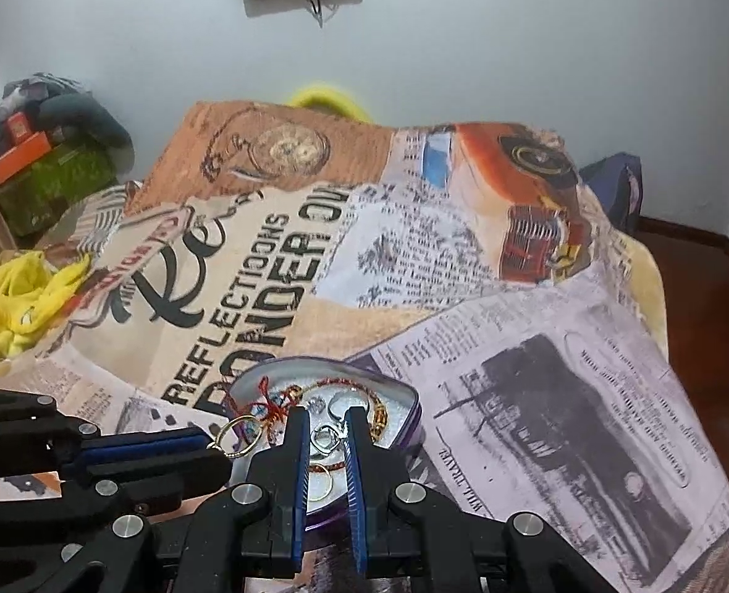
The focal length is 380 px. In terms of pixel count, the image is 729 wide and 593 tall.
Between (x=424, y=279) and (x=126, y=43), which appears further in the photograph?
(x=126, y=43)

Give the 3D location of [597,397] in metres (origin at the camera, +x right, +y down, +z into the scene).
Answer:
(0.145, 0.057, 0.197)

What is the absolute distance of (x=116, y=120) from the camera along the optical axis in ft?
4.357

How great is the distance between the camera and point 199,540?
0.186ft

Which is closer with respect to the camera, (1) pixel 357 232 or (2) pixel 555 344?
(2) pixel 555 344

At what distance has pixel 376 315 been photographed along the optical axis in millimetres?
273

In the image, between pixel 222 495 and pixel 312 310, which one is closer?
pixel 222 495

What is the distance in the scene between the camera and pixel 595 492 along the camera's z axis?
149 millimetres

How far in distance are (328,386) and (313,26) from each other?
1351 millimetres

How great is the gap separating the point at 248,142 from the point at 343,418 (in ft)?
1.735

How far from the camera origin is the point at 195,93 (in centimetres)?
127.5

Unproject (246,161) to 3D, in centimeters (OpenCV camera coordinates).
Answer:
(-17.6, -21.0, 54.2)

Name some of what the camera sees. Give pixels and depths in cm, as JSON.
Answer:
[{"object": "crumpled yellow cloth", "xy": [4, 313], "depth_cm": 41.3}]

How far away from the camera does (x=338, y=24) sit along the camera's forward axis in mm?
1087

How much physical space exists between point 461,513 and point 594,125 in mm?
1587

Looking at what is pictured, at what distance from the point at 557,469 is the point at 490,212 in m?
0.400

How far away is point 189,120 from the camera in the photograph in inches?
24.39

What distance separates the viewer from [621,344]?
23.3cm
